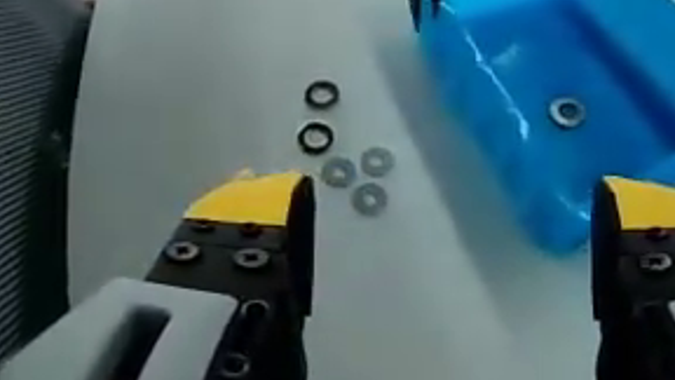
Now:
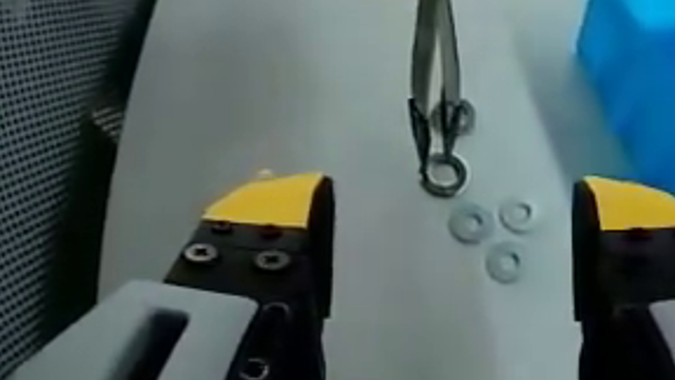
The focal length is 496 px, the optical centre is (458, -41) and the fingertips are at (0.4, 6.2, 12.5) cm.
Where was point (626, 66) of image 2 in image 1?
[457, 42]
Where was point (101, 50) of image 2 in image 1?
[45, 90]
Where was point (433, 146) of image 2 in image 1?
[308, 119]
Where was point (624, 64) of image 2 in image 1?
[455, 40]
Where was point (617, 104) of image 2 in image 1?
[449, 71]
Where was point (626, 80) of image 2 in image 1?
[457, 53]
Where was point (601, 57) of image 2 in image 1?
[435, 36]
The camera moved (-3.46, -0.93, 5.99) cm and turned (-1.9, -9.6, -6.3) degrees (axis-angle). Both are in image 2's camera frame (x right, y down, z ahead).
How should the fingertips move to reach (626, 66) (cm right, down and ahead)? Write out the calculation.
Match in image 1: (457, 42)
Lens distortion: too large to triangulate
Depth by eye ≈ 18.3 cm
Right of the camera ≈ 6.6 cm
Down from the camera ≈ 4.2 cm
From the fingertips = (right, down, depth) − fingertips = (6.6, 4.2, 18.3) − (0.4, 6.2, 12.5) = (6.2, -2.0, 5.8) cm
Between the fingers? no
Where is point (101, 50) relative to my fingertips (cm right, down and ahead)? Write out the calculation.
Match in image 1: (45, 90)
Lens distortion: too large to triangulate
Depth by eye ≈ 20.6 cm
Right of the camera ≈ -18.5 cm
Down from the camera ≈ 4.7 cm
From the fingertips = (right, down, depth) − fingertips = (-18.5, 4.7, 20.6) − (0.4, 6.2, 12.5) = (-18.9, -1.5, 8.1) cm
Between the fingers? no
